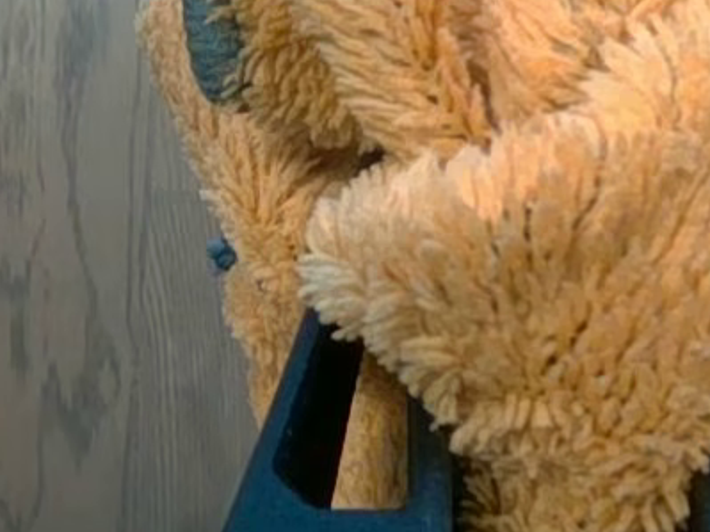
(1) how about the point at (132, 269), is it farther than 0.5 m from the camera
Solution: Yes
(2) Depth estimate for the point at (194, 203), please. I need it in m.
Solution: ~0.594 m
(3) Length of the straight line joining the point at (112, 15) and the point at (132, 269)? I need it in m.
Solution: ~0.132 m
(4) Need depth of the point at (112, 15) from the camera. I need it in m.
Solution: ~0.586 m
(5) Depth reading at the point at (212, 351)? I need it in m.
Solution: ~0.602 m
